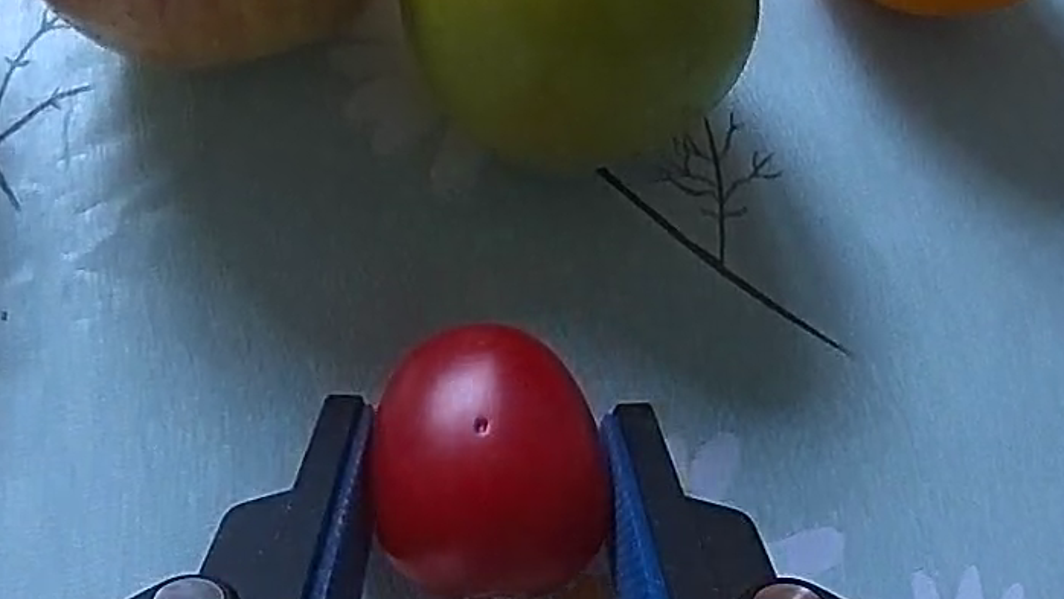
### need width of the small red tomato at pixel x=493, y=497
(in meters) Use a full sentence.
From the image, the width of the small red tomato at pixel x=493, y=497 is estimated at 0.028 m.

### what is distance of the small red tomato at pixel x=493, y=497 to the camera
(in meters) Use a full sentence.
The small red tomato at pixel x=493, y=497 is at a depth of 0.102 m.

